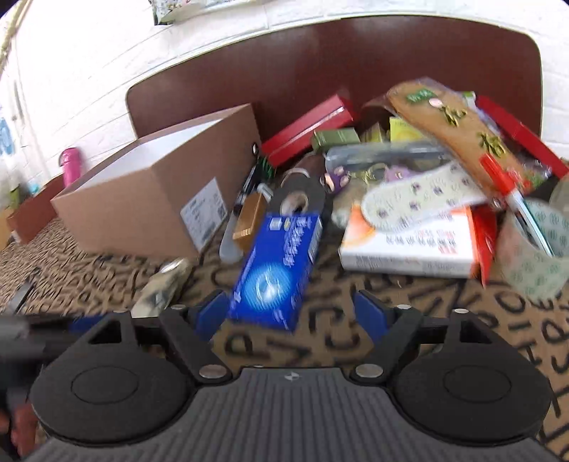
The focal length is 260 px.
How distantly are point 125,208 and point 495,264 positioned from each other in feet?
1.267

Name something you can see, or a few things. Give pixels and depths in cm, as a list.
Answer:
- cardboard box (142, 213): 25.9 cm
- blue carton (277, 270): 21.3 cm

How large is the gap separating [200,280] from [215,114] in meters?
0.320

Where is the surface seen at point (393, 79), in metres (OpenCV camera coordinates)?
(0.159, -0.237, 0.349)

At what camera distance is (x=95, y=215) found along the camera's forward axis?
0.289 metres

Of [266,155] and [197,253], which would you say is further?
[266,155]

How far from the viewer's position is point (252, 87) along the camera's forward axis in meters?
0.415

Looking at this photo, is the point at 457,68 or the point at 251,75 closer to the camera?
the point at 457,68

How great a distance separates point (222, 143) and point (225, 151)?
1.2cm

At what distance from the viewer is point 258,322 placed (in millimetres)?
199

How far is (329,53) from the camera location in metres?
0.352

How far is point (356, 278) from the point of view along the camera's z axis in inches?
8.70

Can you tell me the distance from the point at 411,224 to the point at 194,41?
50.1cm

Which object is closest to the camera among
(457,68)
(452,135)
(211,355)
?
(211,355)

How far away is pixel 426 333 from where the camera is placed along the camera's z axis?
7.8 cm

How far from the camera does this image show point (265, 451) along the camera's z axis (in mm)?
34

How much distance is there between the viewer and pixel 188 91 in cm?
44.2

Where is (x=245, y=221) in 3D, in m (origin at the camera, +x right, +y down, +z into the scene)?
(-0.050, -0.009, 0.282)
